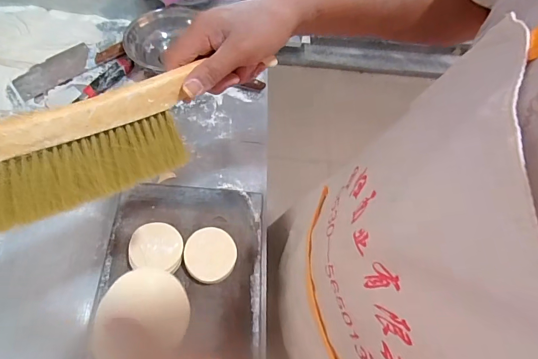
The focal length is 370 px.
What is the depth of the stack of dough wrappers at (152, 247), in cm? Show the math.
Endpoints: (127, 247), (183, 247)
True span ≈ 9.6 cm
Span in pixels = 183 - 127 = 56 px
Depth = focal length * true span / span in pixels = 370 * 9.6 / 56 = 63.4 cm
